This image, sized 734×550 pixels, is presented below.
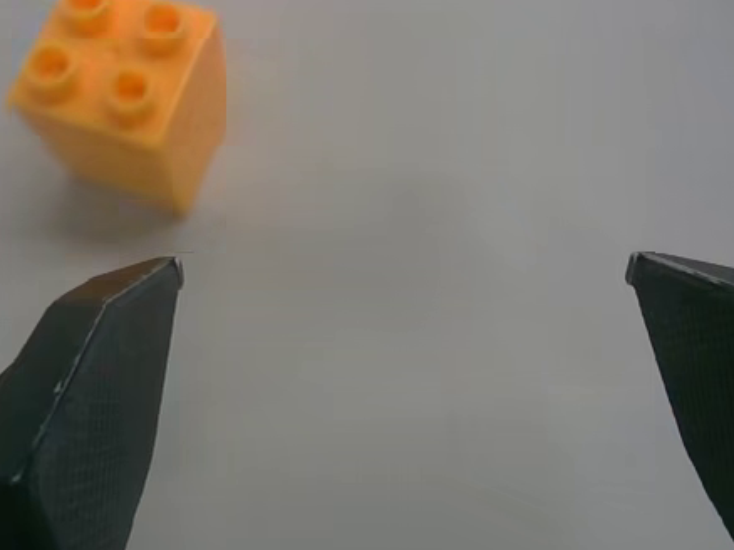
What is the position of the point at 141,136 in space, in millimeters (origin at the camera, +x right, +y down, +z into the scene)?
(-42, -26, 119)

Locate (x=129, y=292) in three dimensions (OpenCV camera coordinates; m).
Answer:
(-0.028, 0.002, 0.078)

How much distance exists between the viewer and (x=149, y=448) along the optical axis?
0.273ft

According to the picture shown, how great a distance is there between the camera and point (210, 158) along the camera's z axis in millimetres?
149

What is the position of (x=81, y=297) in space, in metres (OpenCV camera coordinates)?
(-0.032, 0.003, 0.073)

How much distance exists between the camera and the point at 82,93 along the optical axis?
121 mm

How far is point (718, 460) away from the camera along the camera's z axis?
3.17 inches

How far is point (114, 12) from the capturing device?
0.410 ft

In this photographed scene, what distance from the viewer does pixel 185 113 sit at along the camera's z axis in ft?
0.417

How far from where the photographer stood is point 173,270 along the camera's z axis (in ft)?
0.316

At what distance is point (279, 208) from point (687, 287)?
88mm

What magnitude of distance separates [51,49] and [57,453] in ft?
0.296

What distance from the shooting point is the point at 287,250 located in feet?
0.476

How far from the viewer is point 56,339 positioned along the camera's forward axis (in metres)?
0.066
